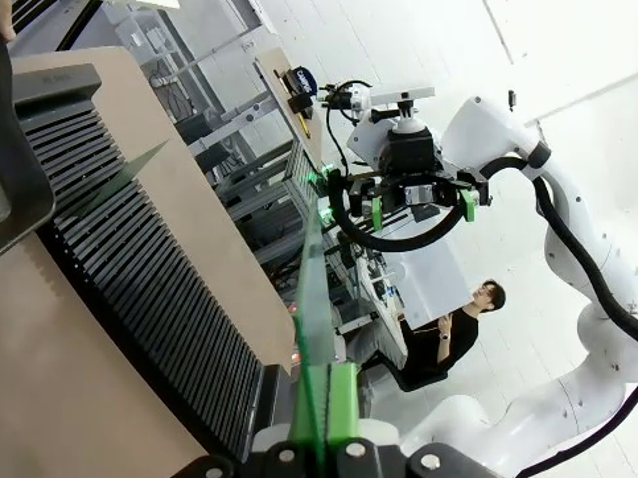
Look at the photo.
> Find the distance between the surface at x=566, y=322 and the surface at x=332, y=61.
Just about 2.94 m.
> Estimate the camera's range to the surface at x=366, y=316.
About 2.59 m.
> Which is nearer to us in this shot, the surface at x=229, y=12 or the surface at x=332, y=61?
The nearer one is the surface at x=229, y=12.
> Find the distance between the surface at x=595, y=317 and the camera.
Depth: 0.67 m.
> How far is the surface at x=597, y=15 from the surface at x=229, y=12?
Around 3.07 m, point to point.
